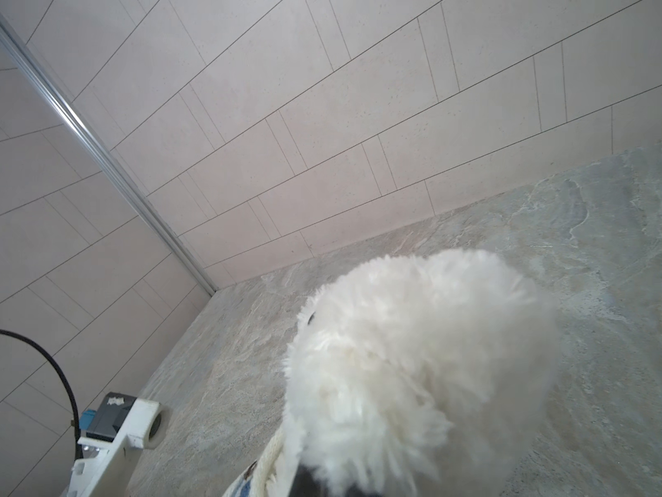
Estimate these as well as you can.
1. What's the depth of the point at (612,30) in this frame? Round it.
Roughly 44 centimeters
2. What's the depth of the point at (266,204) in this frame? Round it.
Roughly 74 centimeters
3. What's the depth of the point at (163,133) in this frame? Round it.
Roughly 70 centimeters
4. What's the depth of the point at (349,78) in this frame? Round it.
Roughly 56 centimeters
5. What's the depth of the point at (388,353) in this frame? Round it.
Roughly 7 centimeters
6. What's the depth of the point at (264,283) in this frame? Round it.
Roughly 76 centimeters
